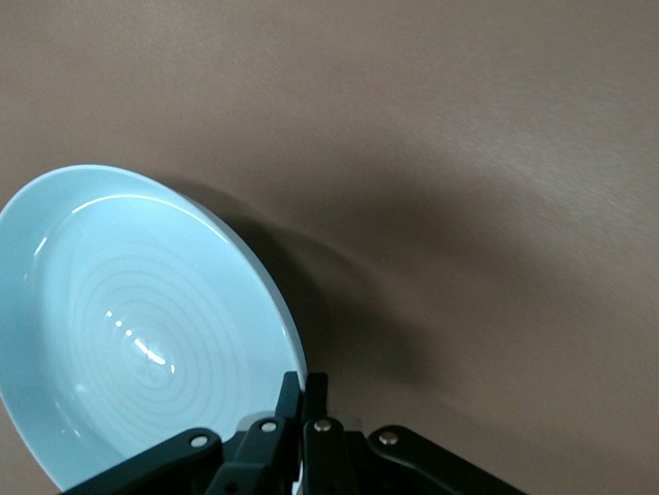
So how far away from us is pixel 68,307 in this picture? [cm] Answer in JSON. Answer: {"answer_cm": 20.1}
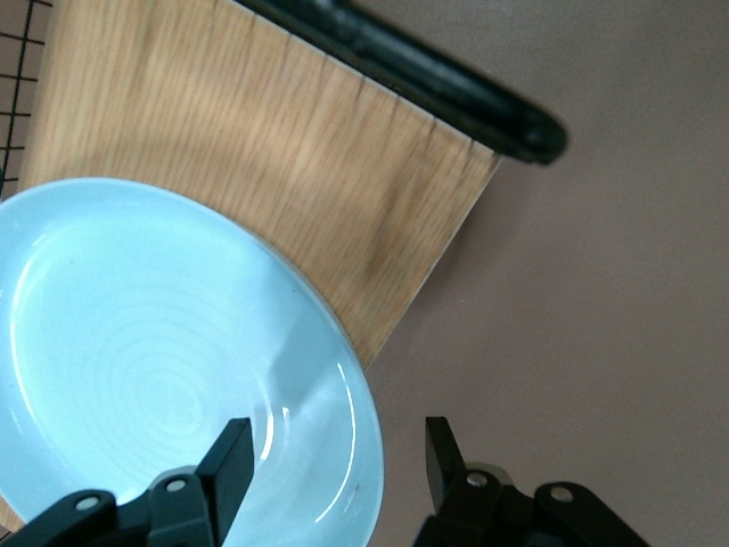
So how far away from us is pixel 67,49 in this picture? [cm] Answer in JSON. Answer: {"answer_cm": 14.7}
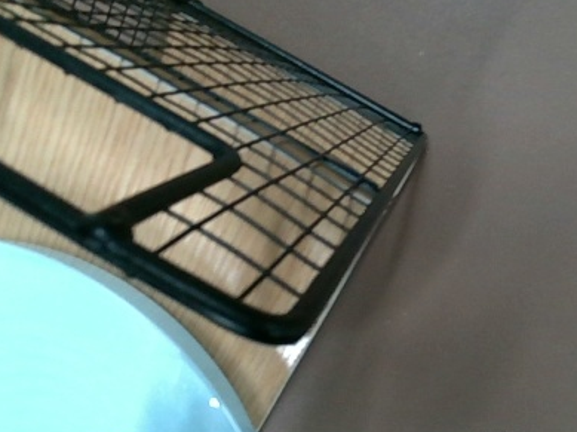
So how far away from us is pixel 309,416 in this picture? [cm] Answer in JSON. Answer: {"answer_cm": 37.2}
